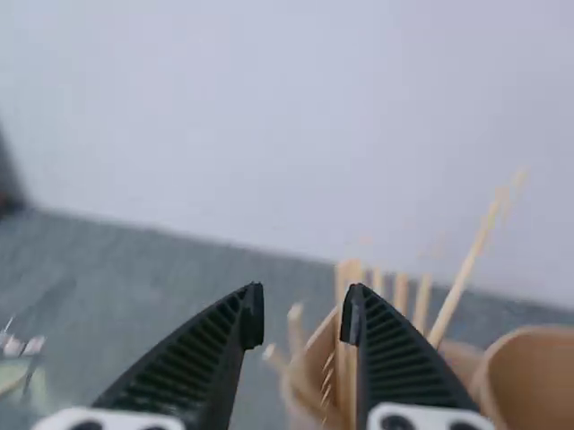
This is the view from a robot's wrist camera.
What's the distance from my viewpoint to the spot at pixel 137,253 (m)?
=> The depth is 0.471 metres.
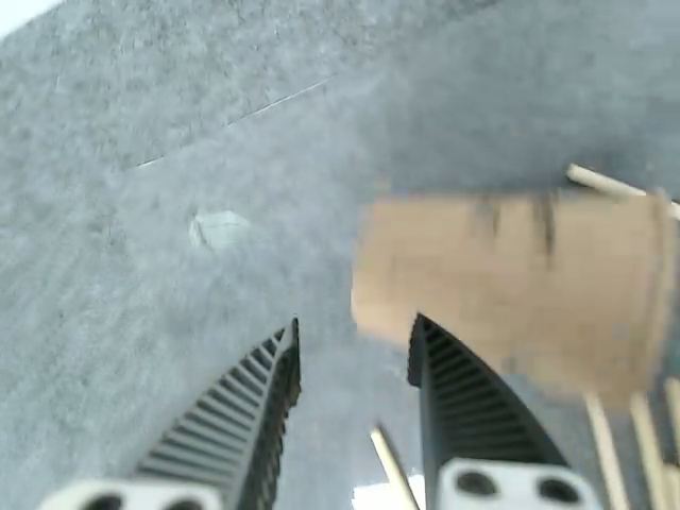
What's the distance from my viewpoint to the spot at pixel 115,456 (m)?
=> The depth is 0.243 metres.
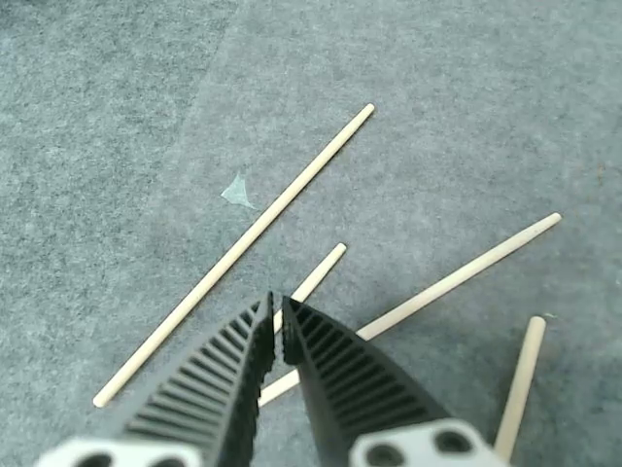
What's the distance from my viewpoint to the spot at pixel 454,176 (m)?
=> The depth is 0.212 metres.
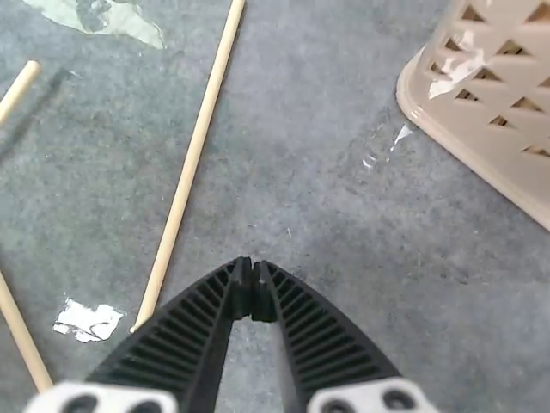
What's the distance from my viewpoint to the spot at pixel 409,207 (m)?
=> The depth is 0.175 metres.
